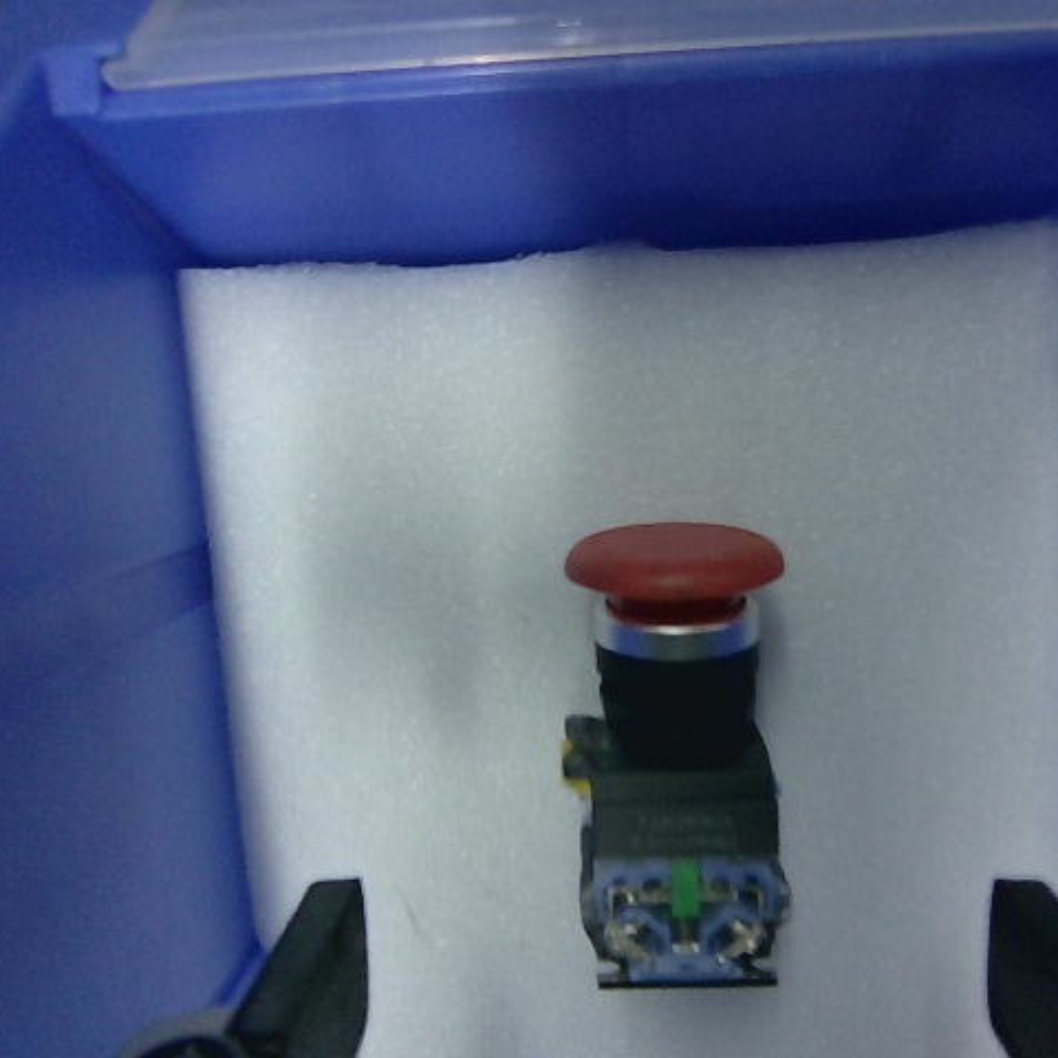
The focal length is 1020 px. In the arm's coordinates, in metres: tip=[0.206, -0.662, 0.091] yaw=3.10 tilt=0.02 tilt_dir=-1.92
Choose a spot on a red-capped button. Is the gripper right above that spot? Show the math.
Red-capped button: pixel (675, 739)
Spot straight below the gripper: (679, 855)
Offset right in the image ≈ 0.000 m
Offset up in the image ≈ 0.020 m
Image right, in the arm's axes = (cos(yaw), sin(yaw)) = (cos(3.10), sin(3.10)) = (-0.999, 0.042)
Image up, in the arm's axes = (-sin(yaw), cos(yaw)) = (-0.042, -0.999)
Move = offset right * image right + offset up * image up = 0.000 * (-0.999, 0.042) + 0.020 * (-0.042, -0.999) = (-0.001, -0.020) m
Target = tip + move = (0.206, -0.662) + (-0.001, -0.020) = (0.205, -0.682) m
Distance to move = sqrt((-0.001)^2 + (-0.020)^2) = 0.02002 m
Lined up (within 0.02 m)? 0.02002 >= 0.02, so no
